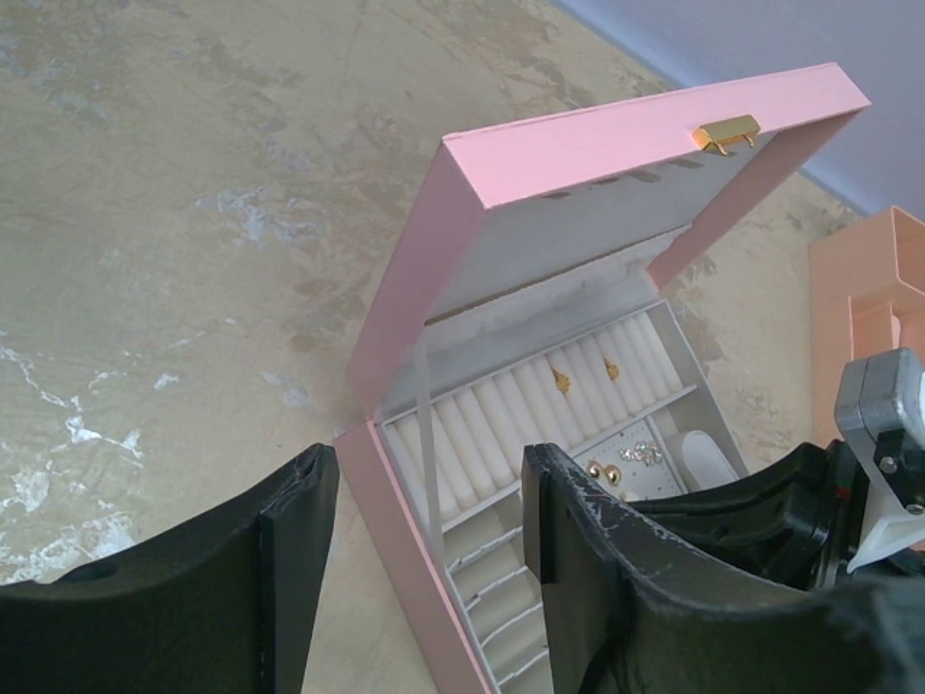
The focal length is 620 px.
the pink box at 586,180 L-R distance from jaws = Right by 4.4 cm
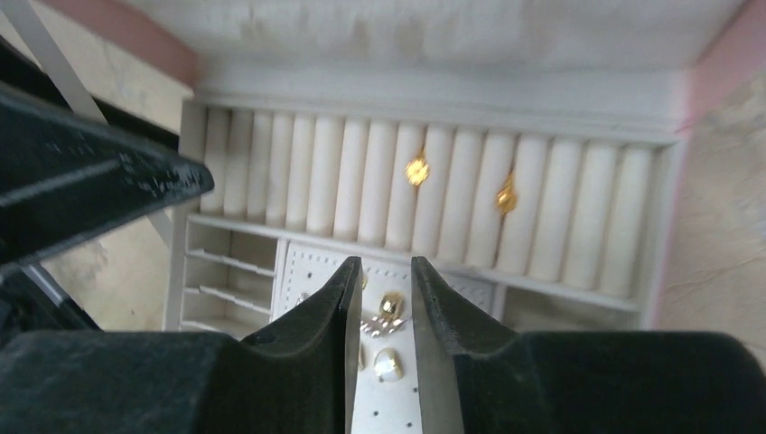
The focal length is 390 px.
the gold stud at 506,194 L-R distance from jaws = Right by 5.1 cm
